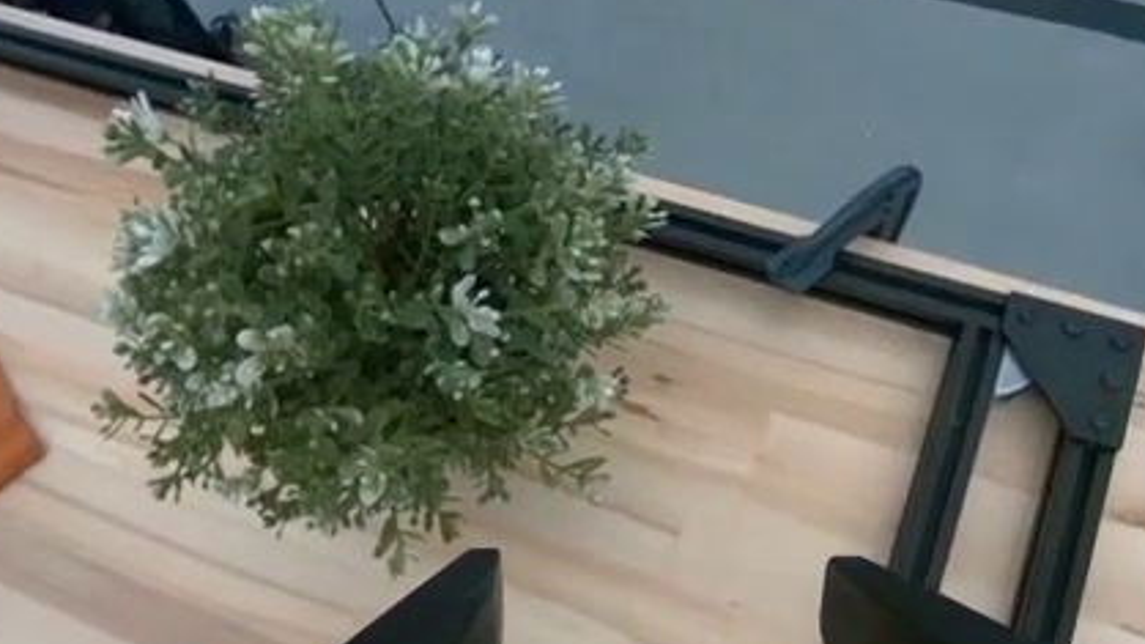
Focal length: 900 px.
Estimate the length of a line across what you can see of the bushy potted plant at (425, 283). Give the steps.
Actual span ≈ 18.3 cm
Edges: (113, 271), (650, 292)
Span in pixels = √((650 − 113)² + (292 − 271)²) = 537 px
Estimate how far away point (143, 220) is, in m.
0.260
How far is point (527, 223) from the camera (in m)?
0.287
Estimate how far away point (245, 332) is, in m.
0.234
